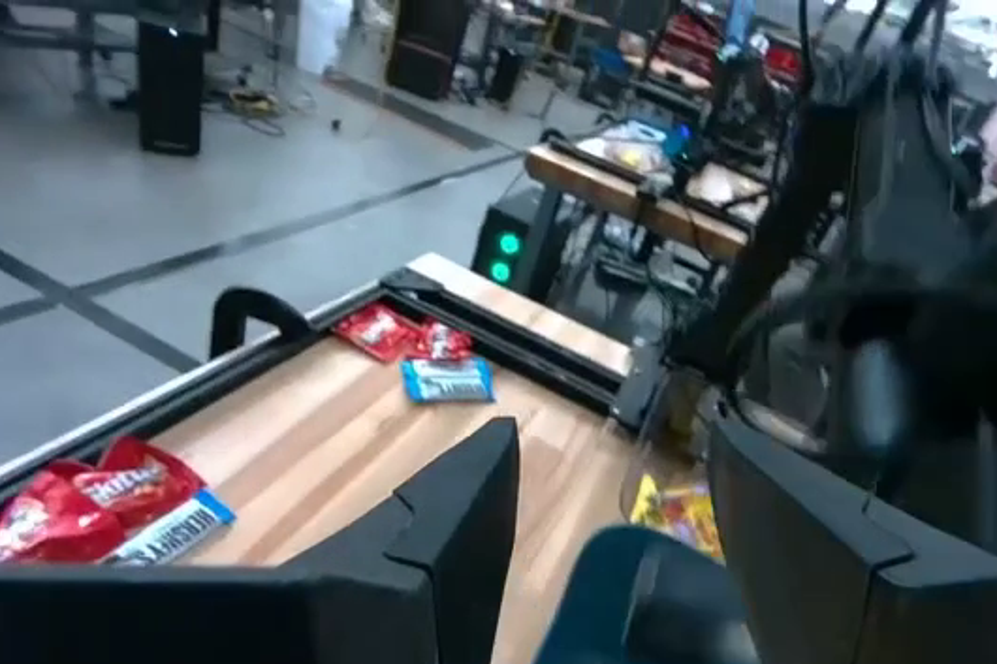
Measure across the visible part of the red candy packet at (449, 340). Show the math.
True size ≈ 6.2 cm
Edge pixels: (416, 340), (471, 340)
Apparent size = 471 - 416 = 55 px
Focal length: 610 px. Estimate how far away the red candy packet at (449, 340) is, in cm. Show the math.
Depth = focal length × true size / apparent size = 610 × 6.2 / 55 = 68.8 cm
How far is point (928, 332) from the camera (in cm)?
20.8
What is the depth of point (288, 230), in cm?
276.2
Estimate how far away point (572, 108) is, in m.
5.996
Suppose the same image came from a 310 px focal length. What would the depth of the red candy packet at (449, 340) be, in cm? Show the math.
Depth = focal length × true size / apparent size = 310 × 6.2 / 55 = 34.9 cm
